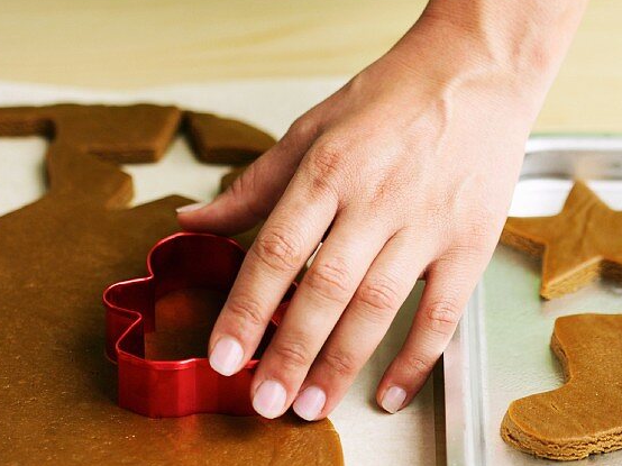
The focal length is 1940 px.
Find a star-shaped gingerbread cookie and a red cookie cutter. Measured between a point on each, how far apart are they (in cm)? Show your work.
Star-shaped gingerbread cookie: at (595, 244), depth ≈ 81.0 cm
Red cookie cutter: at (138, 321), depth ≈ 73.9 cm
Difference in the image plane ≈ 18.6 cm
Depth difference = 81.0 - 73.9 = 7.1 cm
Total distance = sqrt(difference in the image plane^2 + depth difference^2) = sqrt(18.6^2 + 7.1^2) = 19.9 cm
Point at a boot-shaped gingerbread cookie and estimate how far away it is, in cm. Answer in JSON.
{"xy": [597, 389], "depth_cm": 72.9}
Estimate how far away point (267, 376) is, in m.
0.708
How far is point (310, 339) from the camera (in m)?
0.713
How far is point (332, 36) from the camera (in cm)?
97.9
